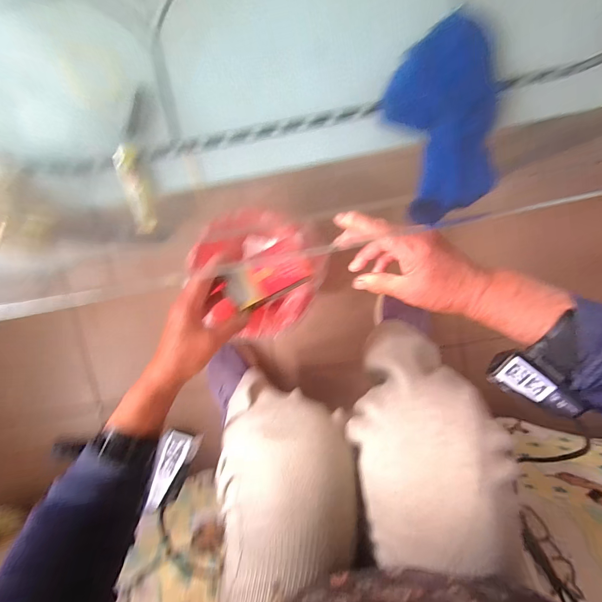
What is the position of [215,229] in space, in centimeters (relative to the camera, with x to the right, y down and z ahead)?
(-13.2, -11.1, 47.7)

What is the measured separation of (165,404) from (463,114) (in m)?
0.411

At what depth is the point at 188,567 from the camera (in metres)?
0.406

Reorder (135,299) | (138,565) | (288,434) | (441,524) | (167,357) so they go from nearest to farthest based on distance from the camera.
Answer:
(441,524) < (288,434) < (167,357) < (138,565) < (135,299)

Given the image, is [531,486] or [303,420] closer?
[303,420]

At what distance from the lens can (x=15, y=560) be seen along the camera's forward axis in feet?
0.772

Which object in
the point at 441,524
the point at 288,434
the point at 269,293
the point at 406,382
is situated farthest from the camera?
the point at 269,293

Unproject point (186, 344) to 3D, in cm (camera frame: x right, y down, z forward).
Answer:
(-12.0, 4.5, 32.3)

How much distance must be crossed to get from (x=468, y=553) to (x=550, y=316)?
0.191m

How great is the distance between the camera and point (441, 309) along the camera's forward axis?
0.978ft

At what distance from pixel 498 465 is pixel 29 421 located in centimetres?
132.6

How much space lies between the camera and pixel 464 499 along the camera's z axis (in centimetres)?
19.8

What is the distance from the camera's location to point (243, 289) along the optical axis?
375mm

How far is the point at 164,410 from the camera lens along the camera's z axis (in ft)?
1.038

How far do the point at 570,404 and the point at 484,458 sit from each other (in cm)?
11.6

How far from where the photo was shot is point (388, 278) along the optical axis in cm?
31.0

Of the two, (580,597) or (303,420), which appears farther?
(580,597)

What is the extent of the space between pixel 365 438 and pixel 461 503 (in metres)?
0.076

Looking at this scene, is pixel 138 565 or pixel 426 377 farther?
pixel 138 565

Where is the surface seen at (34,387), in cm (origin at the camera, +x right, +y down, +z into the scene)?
(-84.8, 27.5, 98.3)

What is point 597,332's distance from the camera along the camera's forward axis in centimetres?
23.6

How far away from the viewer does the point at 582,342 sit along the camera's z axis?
241 mm

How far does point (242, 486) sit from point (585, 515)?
445 millimetres
